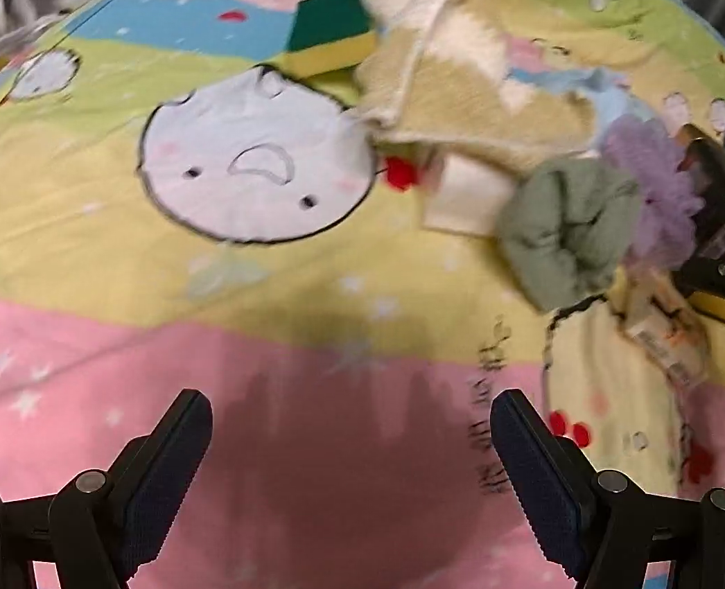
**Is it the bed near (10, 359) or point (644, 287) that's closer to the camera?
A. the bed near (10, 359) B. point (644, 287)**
A.

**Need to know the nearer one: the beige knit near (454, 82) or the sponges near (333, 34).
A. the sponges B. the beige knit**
B.

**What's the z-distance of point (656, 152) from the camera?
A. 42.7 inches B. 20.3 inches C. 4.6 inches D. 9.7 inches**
D.

